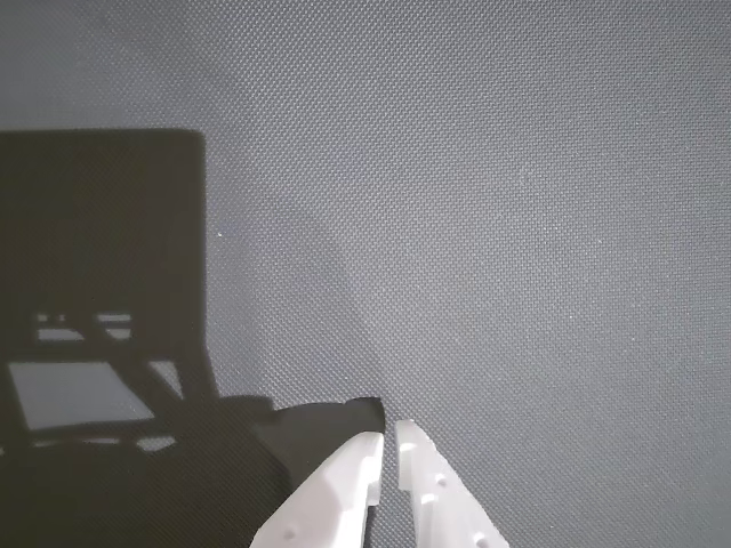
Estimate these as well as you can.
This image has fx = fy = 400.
Estimate the distance that separates the point at x=489, y=234 and the point at x=556, y=393. Report lengths in m. A rough figure will do.
Answer: Approximately 0.06 metres
The point at x=556, y=393 is how far from the camera, in m? A rough figure will do.
Answer: Approximately 0.14 metres
Quick check: how far is the point at x=559, y=70 from the point at x=327, y=80, in m? A rough figure will do.
Answer: Approximately 0.08 metres
Could you work out the distance between the point at x=728, y=277 and the point at x=577, y=263, in m? A rough figure will do.
Answer: Approximately 0.06 metres
Please tell me the depth of the point at x=577, y=263 as seen from the camera. Report lengths in m. A rough figure will do.
Answer: Approximately 0.14 metres
What's the depth to the point at x=546, y=331, in m? A rough figure will do.
Answer: Approximately 0.14 metres
